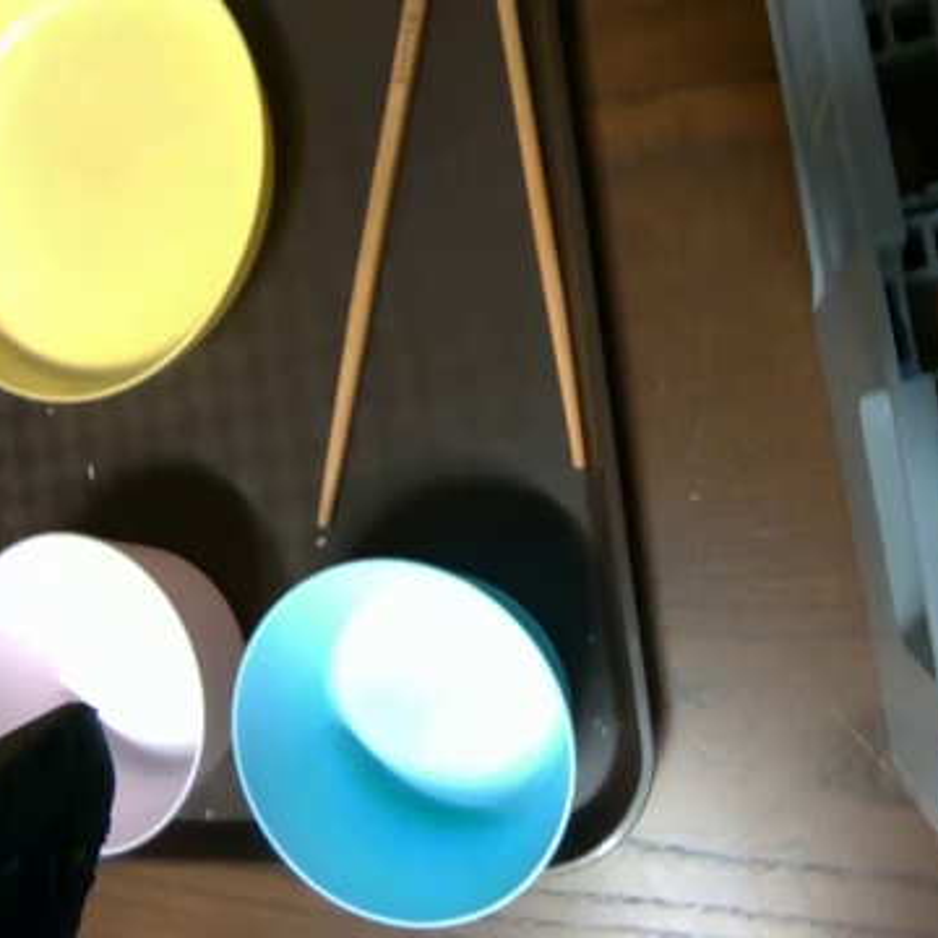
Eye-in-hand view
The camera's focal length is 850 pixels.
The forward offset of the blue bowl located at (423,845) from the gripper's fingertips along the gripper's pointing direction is 143 millimetres.
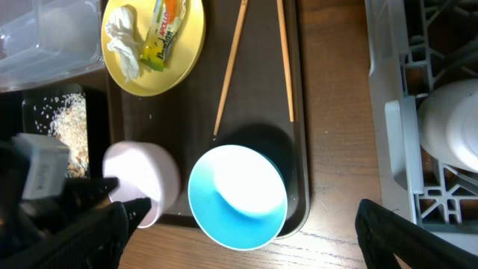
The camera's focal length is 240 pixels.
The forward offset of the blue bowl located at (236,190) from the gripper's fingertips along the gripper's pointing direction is 184 millimetres.
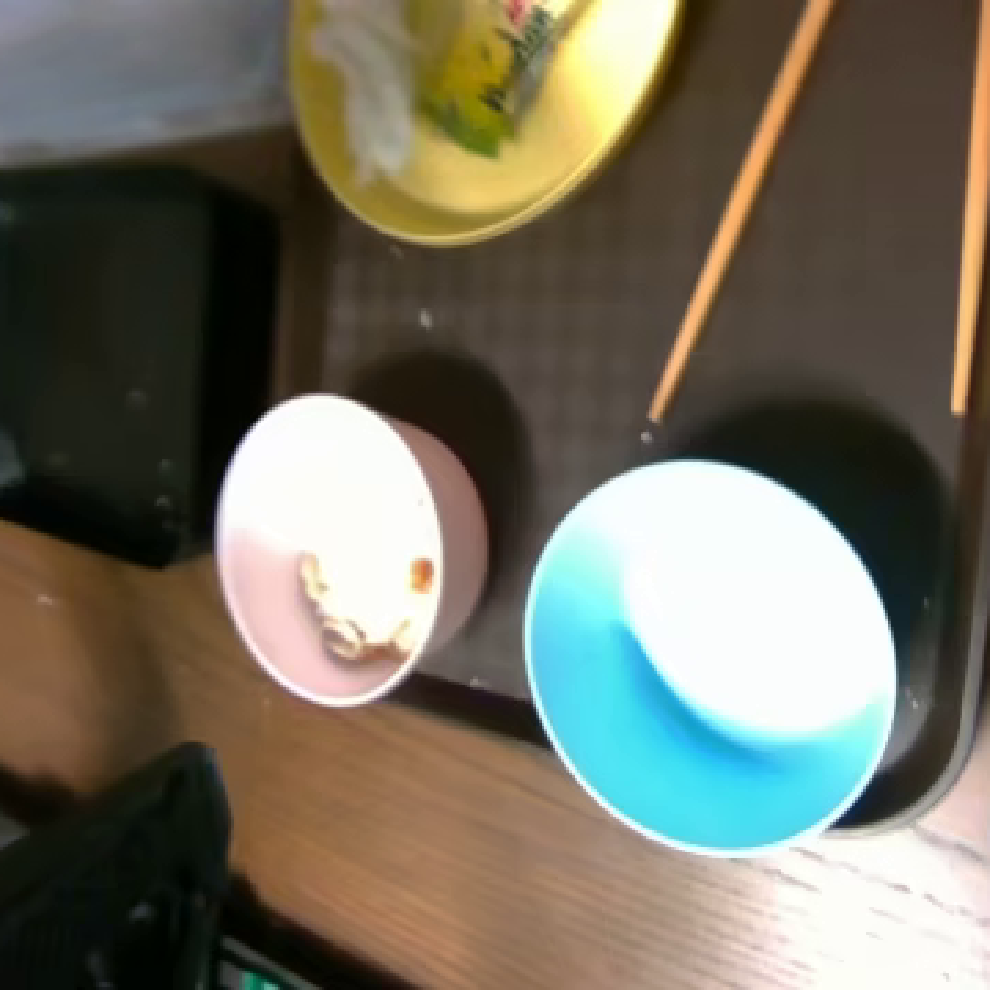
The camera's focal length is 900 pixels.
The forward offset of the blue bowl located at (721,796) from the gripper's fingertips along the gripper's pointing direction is 151 millimetres.
